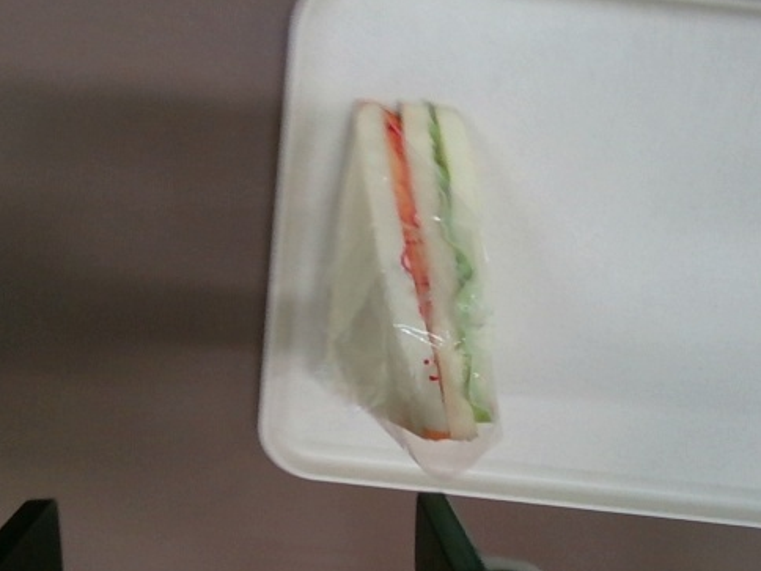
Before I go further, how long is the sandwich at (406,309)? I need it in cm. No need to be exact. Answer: It's 15 cm long.
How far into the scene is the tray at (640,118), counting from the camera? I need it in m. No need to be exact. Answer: About 0.28 m from the camera.
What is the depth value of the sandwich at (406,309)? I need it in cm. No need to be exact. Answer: 25 cm or so.
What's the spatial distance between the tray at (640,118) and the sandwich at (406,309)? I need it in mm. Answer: About 147 mm, straight-line.
